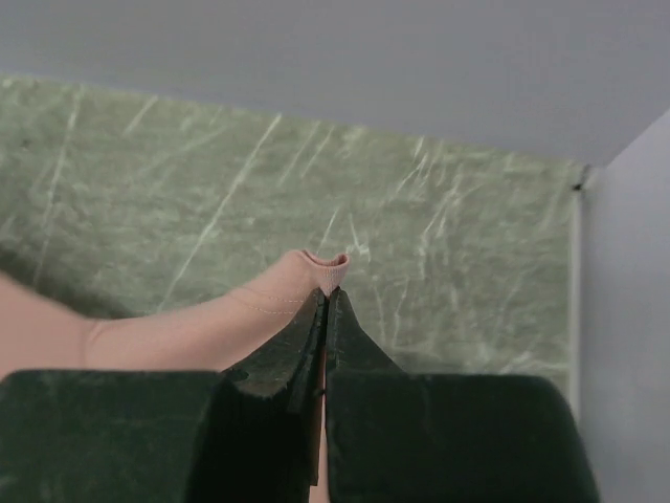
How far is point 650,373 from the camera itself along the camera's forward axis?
31.4cm

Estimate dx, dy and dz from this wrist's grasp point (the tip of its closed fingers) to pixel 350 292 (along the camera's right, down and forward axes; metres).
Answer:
(0.012, 0.024, 0.251)

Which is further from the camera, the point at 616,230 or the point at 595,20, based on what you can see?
the point at 616,230

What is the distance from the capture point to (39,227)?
1.401 ft

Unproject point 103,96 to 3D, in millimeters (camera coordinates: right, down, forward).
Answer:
(-283, -179, 480)

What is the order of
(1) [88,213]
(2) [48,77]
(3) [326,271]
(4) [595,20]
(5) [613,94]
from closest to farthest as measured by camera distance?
(3) [326,271] → (4) [595,20] → (5) [613,94] → (1) [88,213] → (2) [48,77]

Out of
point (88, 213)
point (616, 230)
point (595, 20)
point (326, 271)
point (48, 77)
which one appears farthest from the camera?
point (48, 77)

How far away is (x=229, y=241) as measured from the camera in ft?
1.38

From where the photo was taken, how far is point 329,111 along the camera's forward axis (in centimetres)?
44.9

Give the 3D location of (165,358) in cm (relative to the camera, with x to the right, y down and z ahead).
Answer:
(-13.2, 8.2, 30.6)

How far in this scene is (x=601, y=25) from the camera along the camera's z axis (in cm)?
29.7

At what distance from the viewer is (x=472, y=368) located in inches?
14.77

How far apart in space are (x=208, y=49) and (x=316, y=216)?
193mm

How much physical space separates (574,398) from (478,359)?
0.09 metres

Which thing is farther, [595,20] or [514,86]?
[514,86]

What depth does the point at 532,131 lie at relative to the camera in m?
0.42

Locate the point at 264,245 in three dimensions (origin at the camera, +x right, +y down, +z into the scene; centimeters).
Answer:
(-7.9, -0.4, 41.7)

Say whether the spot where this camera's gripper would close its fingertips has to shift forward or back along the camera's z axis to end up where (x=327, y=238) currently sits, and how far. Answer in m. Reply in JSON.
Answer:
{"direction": "forward", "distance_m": 0.269}

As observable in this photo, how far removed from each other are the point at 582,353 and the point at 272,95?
406mm

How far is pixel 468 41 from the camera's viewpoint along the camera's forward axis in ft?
1.09

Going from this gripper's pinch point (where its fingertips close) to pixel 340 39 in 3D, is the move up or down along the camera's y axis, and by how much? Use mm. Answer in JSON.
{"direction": "up", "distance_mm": 201}

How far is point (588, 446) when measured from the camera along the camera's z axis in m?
0.37

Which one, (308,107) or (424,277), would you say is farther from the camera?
(308,107)

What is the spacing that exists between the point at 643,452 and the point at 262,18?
462mm

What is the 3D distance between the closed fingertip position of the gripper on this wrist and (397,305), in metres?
0.26

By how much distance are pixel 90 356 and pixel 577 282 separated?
1.429 feet

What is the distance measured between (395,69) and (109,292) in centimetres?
34.9
